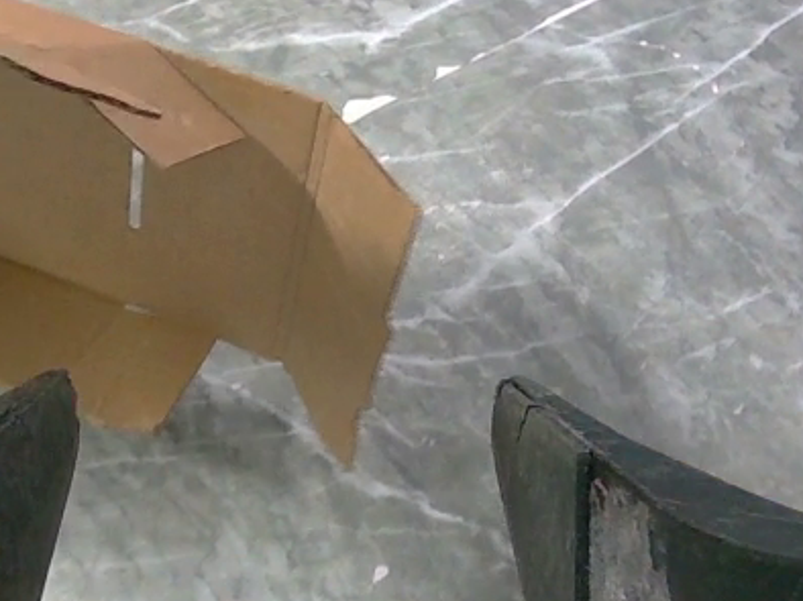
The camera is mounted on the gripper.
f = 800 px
If the goal is to move the gripper away from the cardboard at (3,184), is the correct sideways direction left or right?

Right.

The slit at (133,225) is the target. Which way does the cardboard at (3,184) have to move in the image to reach it, right or left?

Right.

If the gripper were moved 25 cm forward, would its fingertips pass beyond the cardboard at (3,184)?

Yes.

